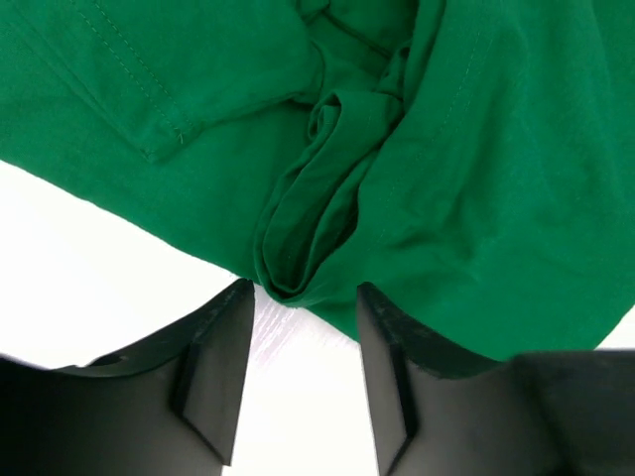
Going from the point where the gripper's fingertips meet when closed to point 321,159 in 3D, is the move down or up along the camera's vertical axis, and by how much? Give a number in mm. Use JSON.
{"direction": "up", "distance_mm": 48}

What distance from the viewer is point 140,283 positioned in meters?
0.186

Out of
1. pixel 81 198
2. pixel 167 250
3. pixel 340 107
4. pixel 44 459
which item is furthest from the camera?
pixel 167 250

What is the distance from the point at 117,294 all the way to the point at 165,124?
9.0 centimetres

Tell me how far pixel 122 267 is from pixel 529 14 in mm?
199

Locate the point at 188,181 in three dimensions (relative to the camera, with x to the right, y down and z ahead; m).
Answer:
(-0.055, -0.026, 0.162)

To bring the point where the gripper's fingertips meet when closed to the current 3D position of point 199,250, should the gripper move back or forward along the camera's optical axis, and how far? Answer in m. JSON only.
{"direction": "forward", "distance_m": 0.021}

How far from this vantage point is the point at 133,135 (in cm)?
14.2

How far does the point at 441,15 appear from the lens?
5.12 inches

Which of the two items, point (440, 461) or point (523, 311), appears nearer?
point (440, 461)

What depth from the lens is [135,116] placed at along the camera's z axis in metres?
0.140

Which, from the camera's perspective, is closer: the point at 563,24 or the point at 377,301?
the point at 377,301

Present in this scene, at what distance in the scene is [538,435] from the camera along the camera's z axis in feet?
0.100

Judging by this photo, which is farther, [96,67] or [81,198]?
[81,198]

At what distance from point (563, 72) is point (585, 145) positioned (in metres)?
0.030

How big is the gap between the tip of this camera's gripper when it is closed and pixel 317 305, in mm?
36

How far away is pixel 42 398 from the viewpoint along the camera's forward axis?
0.127 ft

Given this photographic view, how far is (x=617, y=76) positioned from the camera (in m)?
0.166

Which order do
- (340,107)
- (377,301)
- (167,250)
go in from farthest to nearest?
(167,250) > (340,107) > (377,301)

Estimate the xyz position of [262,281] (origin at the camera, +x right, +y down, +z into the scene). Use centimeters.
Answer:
(-2.5, 1.6, 16.6)

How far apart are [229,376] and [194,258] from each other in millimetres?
95

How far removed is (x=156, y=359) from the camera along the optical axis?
0.247ft

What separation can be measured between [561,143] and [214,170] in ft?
0.461

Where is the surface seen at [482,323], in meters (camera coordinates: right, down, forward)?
(0.079, 0.039, 0.188)

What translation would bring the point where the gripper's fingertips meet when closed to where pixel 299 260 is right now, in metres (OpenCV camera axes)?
(-0.003, -0.009, 0.022)

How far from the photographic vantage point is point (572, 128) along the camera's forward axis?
152 mm

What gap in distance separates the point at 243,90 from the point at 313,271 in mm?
73
